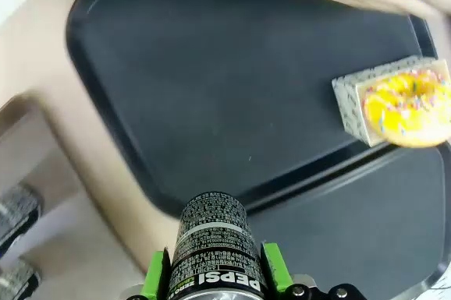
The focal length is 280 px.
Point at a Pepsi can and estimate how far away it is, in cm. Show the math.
Location: (214, 255)
Opposite edges: (170, 274), (261, 271)
Apparent span = sqrt((261 - 170)^2 + (274 - 271)^2) = 91 px
Physical span: about 4.1 cm
Depth = focal length * physical span / apparent span = 280 * 4.1 / 91 = 12.6 cm
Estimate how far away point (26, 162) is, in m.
0.28
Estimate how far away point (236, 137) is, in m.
0.26
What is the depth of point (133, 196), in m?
0.29
